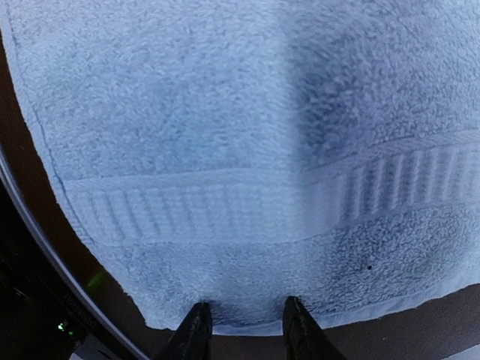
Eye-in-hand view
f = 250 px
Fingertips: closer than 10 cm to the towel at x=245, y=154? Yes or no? yes
